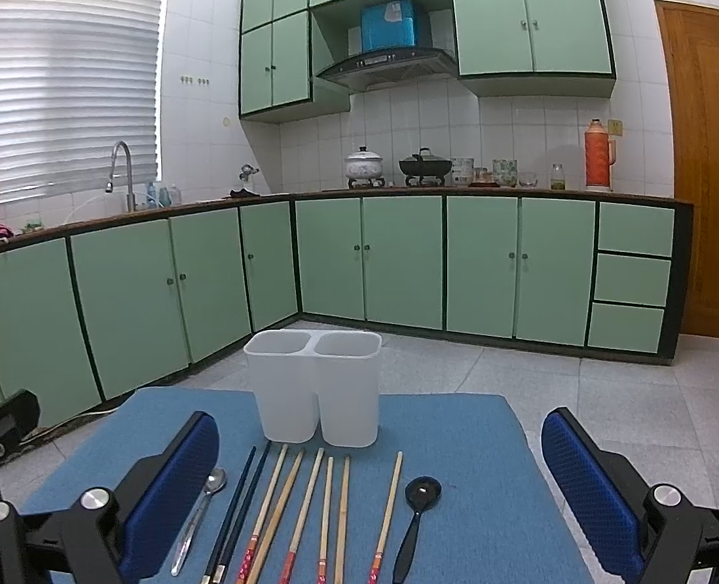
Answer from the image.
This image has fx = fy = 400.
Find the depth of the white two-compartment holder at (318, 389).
430 mm.
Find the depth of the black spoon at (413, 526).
313 mm.
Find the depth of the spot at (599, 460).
79 mm.
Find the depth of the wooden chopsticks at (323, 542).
298 mm.
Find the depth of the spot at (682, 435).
994 mm.
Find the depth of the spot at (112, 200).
1799 mm.
